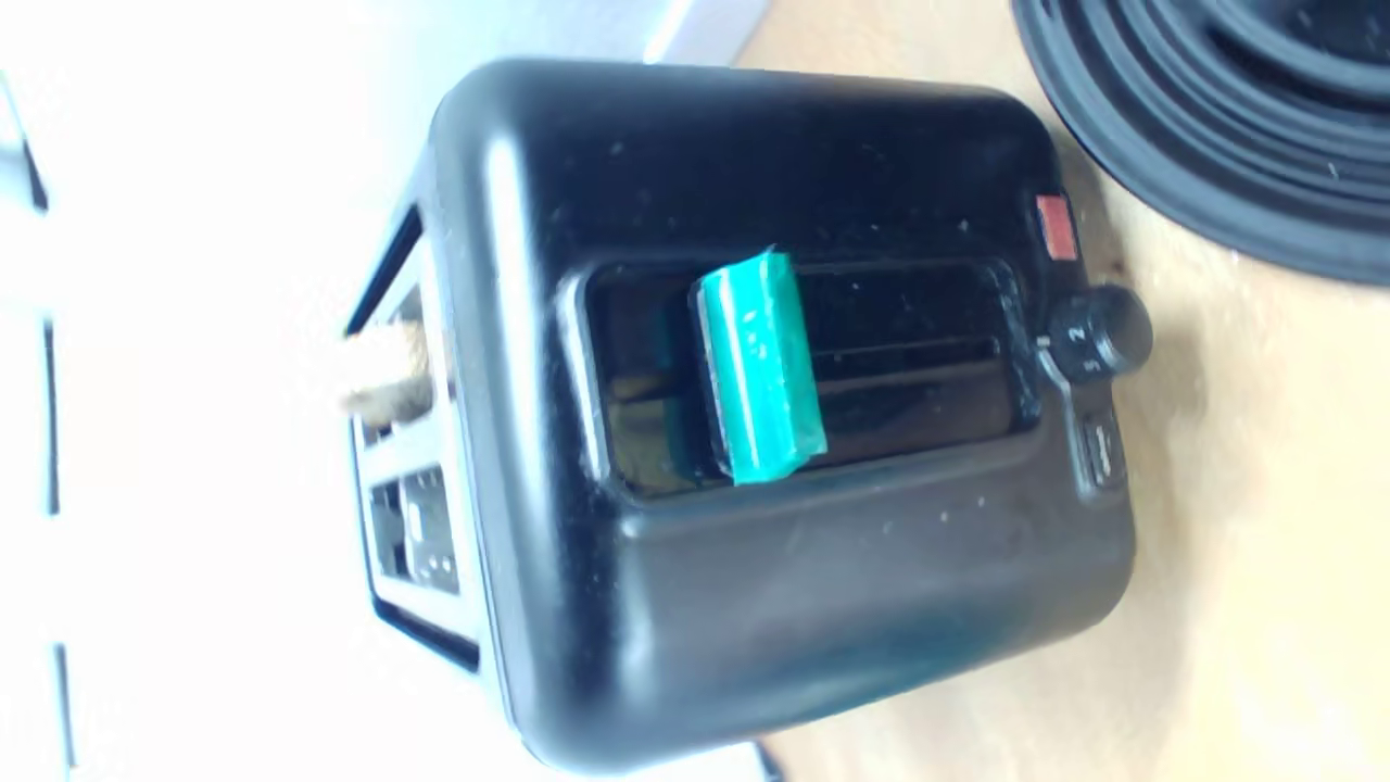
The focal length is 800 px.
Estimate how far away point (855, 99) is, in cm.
26.5
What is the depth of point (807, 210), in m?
0.240
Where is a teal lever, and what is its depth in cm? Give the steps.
Pixel: (760, 367)
Opposite edges: (707, 377), (810, 357)
Apparent size = √((810 − 707)² + (377 − 357)²) = 105 px
Physical size ≈ 2.8 cm
Depth = focal length × physical size / apparent size = 800 × 2.8 / 105 = 21.3 cm
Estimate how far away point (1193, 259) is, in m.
0.293
